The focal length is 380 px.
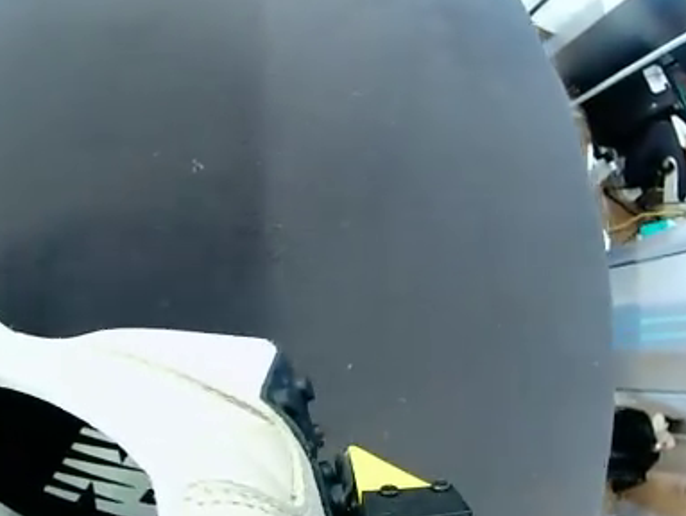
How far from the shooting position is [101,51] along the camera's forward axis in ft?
0.640

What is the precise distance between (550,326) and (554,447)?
9.6 centimetres

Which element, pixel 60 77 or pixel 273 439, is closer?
pixel 273 439

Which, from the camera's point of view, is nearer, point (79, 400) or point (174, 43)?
point (79, 400)

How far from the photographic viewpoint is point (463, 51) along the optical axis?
0.958ft

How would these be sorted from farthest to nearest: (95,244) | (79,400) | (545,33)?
(545,33) → (95,244) → (79,400)

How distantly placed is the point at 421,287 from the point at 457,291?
2.7 cm

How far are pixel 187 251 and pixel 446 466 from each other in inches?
7.96

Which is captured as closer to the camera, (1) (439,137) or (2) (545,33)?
(1) (439,137)

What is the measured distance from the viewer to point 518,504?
8.64 inches

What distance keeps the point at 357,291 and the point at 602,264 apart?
250mm

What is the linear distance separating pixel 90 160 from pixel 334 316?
169 millimetres

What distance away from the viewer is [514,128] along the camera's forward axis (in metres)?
0.288

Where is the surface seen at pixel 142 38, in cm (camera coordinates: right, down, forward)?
(-13.4, -15.9, 20.6)

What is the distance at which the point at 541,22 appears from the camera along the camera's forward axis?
1405mm

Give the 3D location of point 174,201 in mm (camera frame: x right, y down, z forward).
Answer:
(-91, -33, 191)

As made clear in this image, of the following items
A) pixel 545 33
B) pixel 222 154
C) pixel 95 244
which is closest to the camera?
pixel 95 244

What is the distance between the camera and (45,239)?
0.535 ft

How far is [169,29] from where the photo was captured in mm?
213

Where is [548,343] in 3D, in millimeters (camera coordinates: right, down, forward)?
(158, 60, 253)

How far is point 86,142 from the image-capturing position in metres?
0.181

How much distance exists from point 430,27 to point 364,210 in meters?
0.200

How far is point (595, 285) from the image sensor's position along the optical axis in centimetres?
28.5
